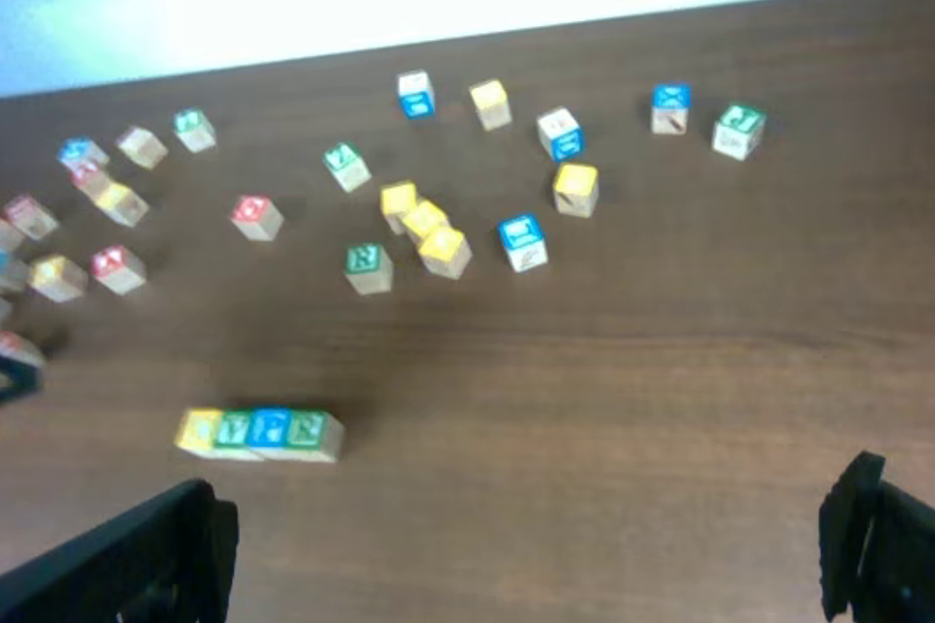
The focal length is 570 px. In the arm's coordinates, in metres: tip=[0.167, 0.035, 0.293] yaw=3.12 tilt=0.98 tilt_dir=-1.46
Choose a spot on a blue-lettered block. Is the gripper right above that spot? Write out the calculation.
Blue-lettered block: pixel (522, 233)
Spot straight below the gripper: (591, 614)
Error right in the image ≈ -0.037 m
Error up in the image ≈ 0.281 m
Image right, in the arm's axes = (cos(yaw), sin(yaw)) = (cos(3.12), sin(3.12)) = (-1.000, 0.022)
Image up, in the arm's axes = (-sin(yaw), cos(yaw)) = (-0.022, -1.000)
Move = error right * image right + error up * image up = -0.037 * (-1.000, 0.022) + 0.281 * (-0.022, -1.000) = (0.031, -0.282) m
New position = tip + move = (0.167, 0.035) + (0.031, -0.282) = (0.198, -0.247) m
Length of the move = sqrt(0.031^2 + (-0.282)^2) = 0.284 m
Lined up (within 0.02 m)? 0.284 >= 0.02, so no
